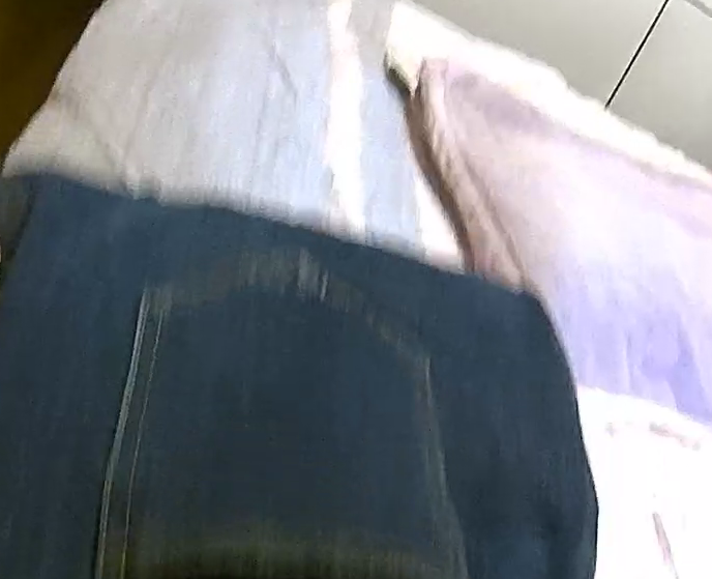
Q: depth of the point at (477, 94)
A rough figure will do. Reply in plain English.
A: Relative to the camera, the point at (477, 94) sits at a depth of 89 centimeters.
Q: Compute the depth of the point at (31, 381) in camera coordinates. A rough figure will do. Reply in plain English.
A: The distance from the camera to the point at (31, 381) is 24 centimeters.
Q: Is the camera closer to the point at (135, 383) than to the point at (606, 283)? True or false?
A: True
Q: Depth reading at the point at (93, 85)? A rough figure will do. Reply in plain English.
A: The camera's distance to the point at (93, 85) comes out to 69 centimeters.
